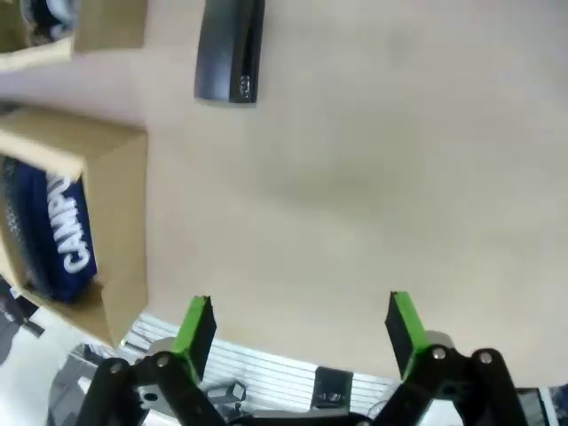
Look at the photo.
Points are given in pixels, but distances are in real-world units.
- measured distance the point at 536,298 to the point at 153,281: 0.46 meters.
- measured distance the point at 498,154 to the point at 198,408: 0.27 meters.
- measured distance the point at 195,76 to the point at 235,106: 0.06 meters.
